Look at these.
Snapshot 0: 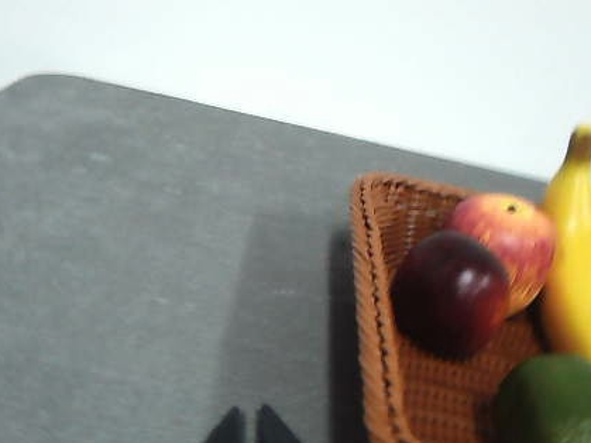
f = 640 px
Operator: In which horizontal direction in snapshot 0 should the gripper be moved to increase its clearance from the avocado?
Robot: Left.
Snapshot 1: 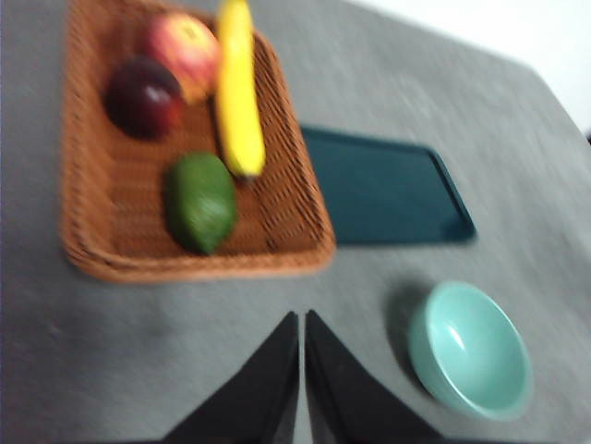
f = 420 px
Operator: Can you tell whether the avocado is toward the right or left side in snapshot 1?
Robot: Left.
